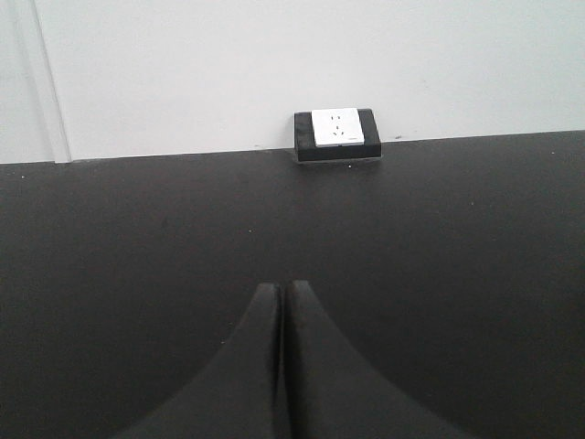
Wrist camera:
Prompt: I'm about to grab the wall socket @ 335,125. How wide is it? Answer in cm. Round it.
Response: about 8 cm

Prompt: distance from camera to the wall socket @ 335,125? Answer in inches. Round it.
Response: about 32 in

